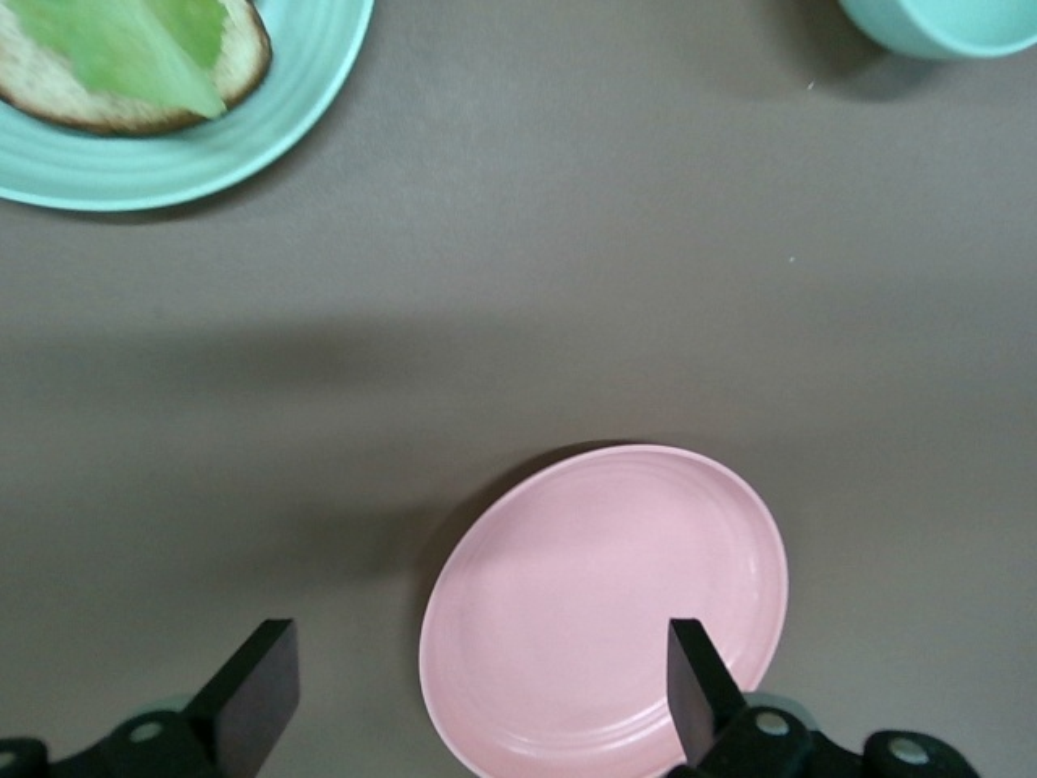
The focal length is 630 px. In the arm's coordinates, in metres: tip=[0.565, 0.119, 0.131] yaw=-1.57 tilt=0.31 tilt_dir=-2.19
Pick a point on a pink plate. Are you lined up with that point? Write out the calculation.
Pink plate: at (603, 608)
Spot straight below the gripper: (426, 456)
Gap right in the picture ≈ 0.089 m
Gap up in the picture ≈ -0.097 m
Picture right, in the arm's axes = (cos(yaw), sin(yaw)) = (cos(-1.57), sin(-1.57)) = (0.001, -1.000)
Picture up, in the arm's axes = (-sin(yaw), cos(yaw)) = (1.000, 0.001)
Move = gap right * picture right + gap up * picture up = 0.089 * (0.001, -1.000) + (-0.097) * (1.000, 0.001) = (-0.097, -0.089) m
New position = tip + move = (0.565, 0.119) + (-0.097, -0.089) = (0.468, 0.030) m
Length of the move = sqrt((-0.097)^2 + (-0.089)^2) = 0.132 m
Lined up (within 0.02 m)? 0.132 >= 0.02, so no
